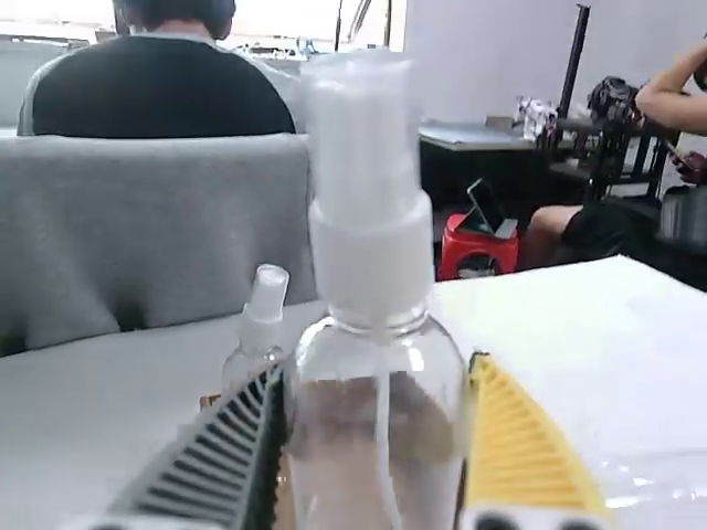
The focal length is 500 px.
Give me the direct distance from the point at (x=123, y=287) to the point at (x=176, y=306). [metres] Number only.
0.052
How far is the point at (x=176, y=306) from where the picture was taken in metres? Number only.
0.492
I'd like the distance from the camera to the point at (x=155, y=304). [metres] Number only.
0.484
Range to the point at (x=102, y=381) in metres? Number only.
0.430
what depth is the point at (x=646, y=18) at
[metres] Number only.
2.225
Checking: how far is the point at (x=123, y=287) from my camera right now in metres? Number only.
0.464
